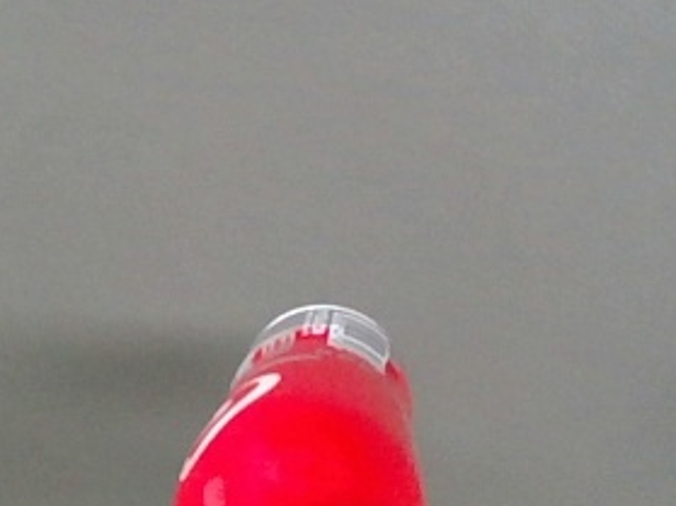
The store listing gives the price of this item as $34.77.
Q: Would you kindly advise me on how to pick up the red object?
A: Please grip it gently but firmly around its rounded sides, avoiding pressing on the clear end.
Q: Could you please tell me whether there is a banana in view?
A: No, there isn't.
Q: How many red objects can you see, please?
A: There is one red object in view.
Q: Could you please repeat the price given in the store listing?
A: The listed price is $34.77.
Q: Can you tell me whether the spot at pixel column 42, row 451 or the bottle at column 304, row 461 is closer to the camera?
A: the bottle at column 304, row 461
